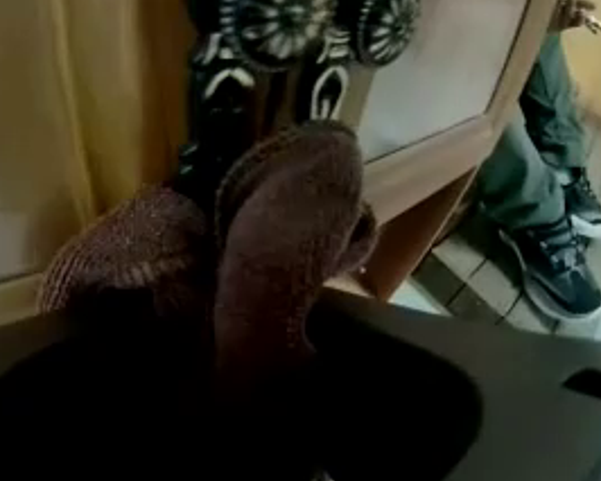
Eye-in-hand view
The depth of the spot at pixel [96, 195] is nine centimetres.
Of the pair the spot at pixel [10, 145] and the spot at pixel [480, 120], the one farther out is the spot at pixel [480, 120].
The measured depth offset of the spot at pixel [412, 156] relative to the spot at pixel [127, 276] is ten centimetres.
